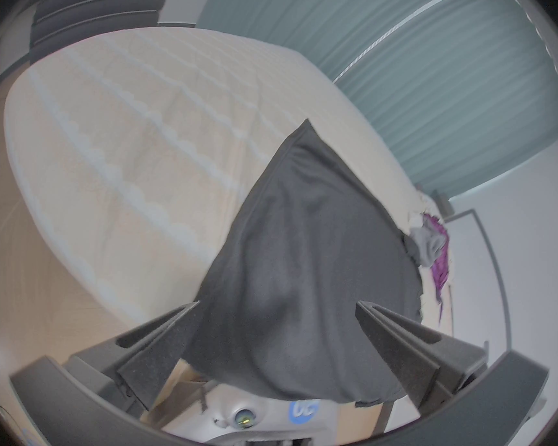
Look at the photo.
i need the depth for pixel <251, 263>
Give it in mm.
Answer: 154 mm
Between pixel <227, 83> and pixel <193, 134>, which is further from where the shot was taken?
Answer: pixel <227, 83>
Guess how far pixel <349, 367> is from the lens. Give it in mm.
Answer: 171 mm
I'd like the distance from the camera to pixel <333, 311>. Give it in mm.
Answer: 189 mm
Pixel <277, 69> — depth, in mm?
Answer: 420 mm
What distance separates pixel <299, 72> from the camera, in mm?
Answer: 541 mm
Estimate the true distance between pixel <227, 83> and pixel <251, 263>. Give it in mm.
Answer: 308 mm
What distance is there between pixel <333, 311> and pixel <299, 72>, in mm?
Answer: 801 mm
